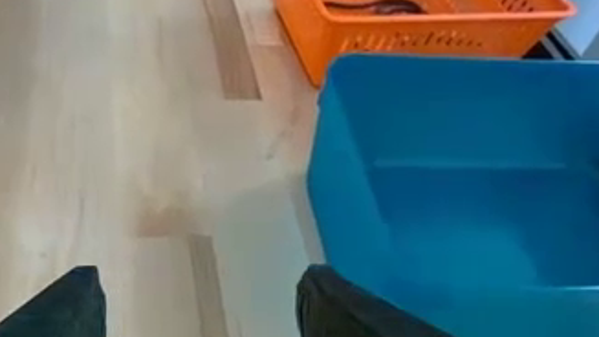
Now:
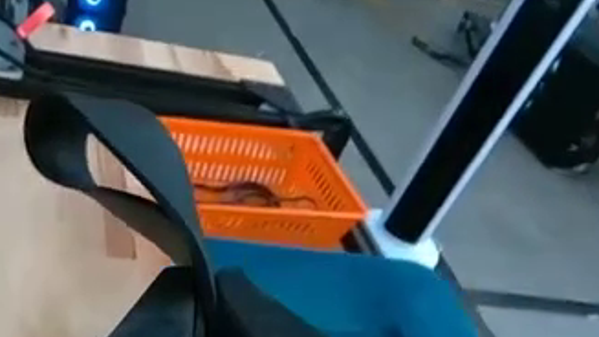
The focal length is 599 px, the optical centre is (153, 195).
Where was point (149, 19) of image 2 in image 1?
out of view
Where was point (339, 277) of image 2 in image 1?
[544, 97]
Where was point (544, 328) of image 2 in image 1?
out of view
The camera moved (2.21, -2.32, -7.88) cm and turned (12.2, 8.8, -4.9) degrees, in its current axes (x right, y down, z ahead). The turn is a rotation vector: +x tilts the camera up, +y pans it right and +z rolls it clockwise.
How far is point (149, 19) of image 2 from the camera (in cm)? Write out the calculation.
In image 1: out of view, so can't triangulate
Estimated depth ≈ 294.6 cm
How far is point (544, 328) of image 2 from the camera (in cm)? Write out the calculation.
In image 1: out of view, so can't triangulate
Estimated depth ≈ 184.2 cm
